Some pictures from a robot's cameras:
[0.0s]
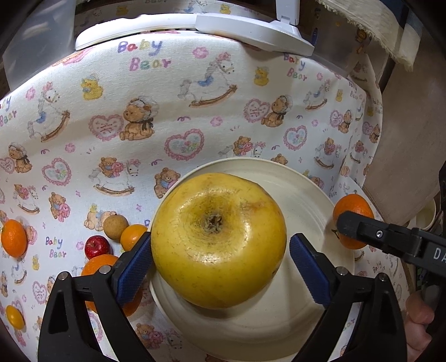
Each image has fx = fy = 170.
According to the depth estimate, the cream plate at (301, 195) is 0.184 meters from the camera.
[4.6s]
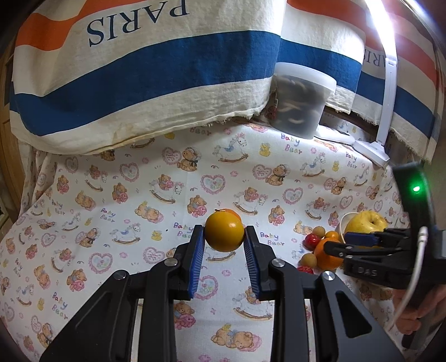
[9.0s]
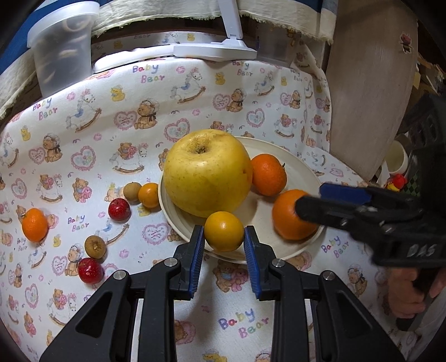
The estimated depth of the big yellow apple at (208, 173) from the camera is 0.126 meters.
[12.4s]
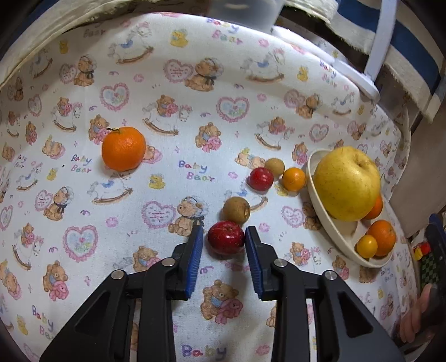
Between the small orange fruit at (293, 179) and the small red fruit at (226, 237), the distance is 0.106 meters.
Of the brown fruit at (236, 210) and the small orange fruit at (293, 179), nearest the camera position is the brown fruit.
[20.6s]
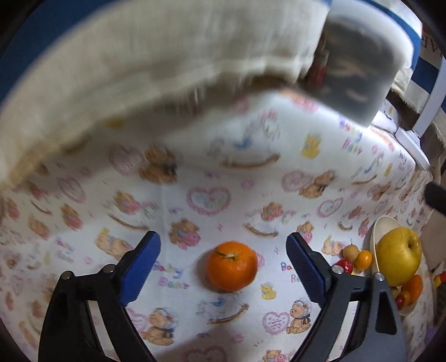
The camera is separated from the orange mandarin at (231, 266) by 0.124 meters.
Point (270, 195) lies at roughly 0.139 meters from the camera.
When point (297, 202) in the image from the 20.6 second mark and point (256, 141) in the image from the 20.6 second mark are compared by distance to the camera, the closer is point (256, 141) in the image from the 20.6 second mark.
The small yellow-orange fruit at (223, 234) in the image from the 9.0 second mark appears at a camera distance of 0.107 meters.
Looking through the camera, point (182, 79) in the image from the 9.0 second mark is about 0.173 meters away.
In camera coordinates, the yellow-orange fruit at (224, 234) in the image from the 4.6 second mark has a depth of 0.107 meters.
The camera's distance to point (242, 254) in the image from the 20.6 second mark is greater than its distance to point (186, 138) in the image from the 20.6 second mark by 0.035 meters.
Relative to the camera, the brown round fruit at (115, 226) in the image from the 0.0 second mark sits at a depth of 0.122 meters.
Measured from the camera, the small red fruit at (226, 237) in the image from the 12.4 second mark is 0.113 meters away.
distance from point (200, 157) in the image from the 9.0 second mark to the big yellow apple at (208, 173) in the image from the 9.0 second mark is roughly 0.015 meters
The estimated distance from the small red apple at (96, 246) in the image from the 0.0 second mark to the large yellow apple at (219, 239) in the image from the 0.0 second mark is 0.111 meters.
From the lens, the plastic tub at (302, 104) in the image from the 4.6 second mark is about 0.206 meters away.
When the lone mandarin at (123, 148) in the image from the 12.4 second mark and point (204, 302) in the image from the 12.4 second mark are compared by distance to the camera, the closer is point (204, 302) in the image from the 12.4 second mark.
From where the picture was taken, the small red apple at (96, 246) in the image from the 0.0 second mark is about 0.108 meters away.
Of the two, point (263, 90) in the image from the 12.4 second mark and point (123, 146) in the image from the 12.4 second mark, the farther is point (263, 90) in the image from the 12.4 second mark.
